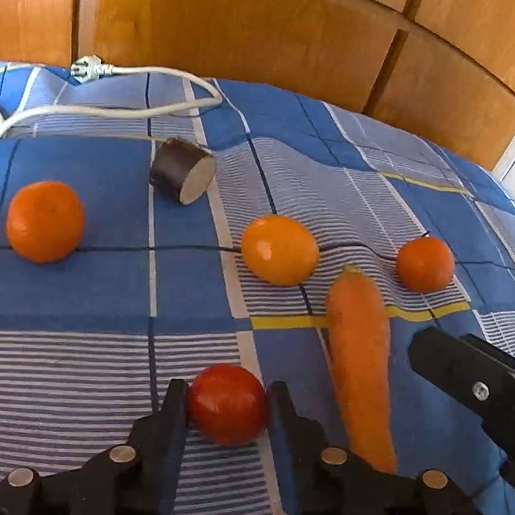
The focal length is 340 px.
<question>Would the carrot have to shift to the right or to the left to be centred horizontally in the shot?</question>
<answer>left</answer>
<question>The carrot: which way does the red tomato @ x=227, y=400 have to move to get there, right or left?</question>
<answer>right</answer>
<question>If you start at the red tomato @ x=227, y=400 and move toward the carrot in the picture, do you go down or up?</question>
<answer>up</answer>
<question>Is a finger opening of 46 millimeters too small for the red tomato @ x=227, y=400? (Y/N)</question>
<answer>N</answer>
